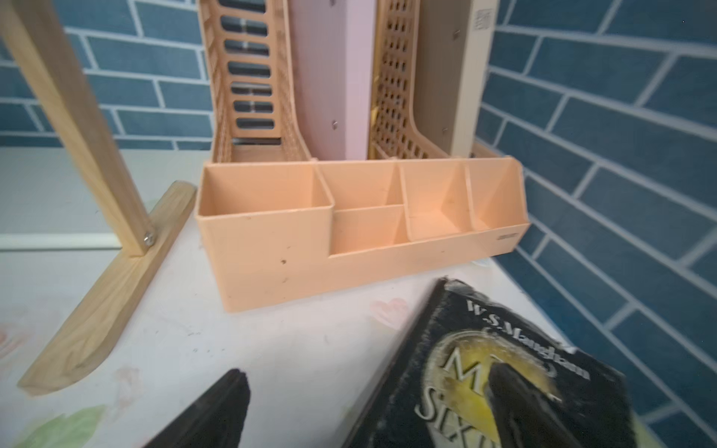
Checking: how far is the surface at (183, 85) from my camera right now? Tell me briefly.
In camera coordinates, the surface at (183, 85) has a depth of 38.5 cm.
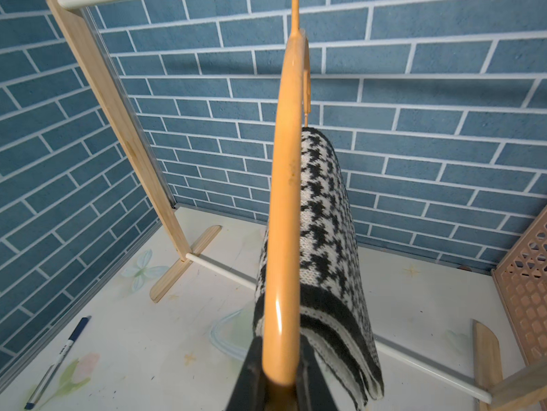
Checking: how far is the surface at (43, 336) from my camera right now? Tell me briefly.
In camera coordinates, the surface at (43, 336) has a depth of 48.6 cm.
